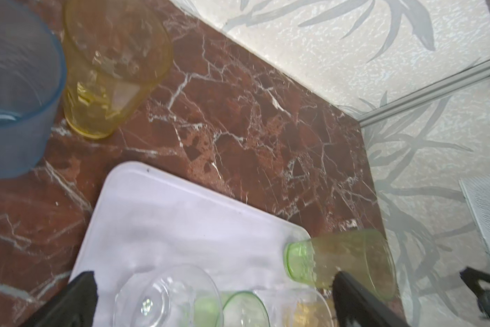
fingertips → the tray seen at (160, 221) - 21.5 centimeters
